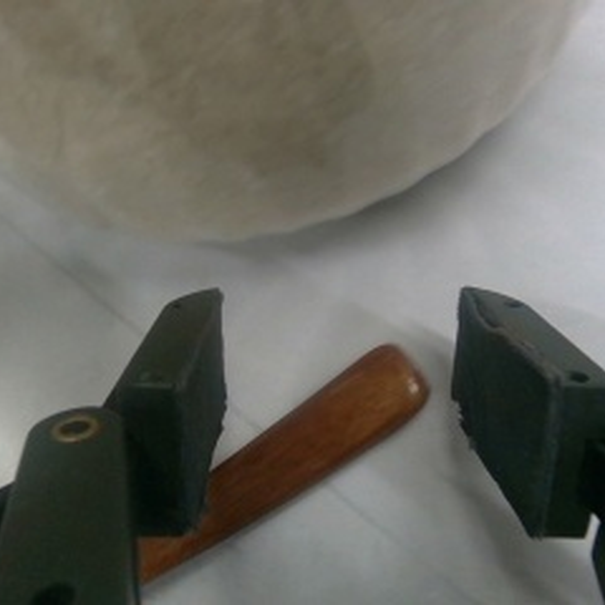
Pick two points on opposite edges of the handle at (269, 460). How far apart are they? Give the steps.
True span ≈ 1.4 cm
Opposite edges: (253, 438), (295, 495)
Apparent span = √((295 − 253)² + (495 − 438)²) = 71 px
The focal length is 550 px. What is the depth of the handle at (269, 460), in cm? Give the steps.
Distance from the camera = focal length × true span / apparent span = 550 × 1.4 / 71 = 10.8 cm
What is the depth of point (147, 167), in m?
0.093
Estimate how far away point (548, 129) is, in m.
0.133
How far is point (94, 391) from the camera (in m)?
0.136
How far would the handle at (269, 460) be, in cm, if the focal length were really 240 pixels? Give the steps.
Distance from the camera = focal length × true span / apparent span = 240 × 1.4 / 71 = 4.7 cm
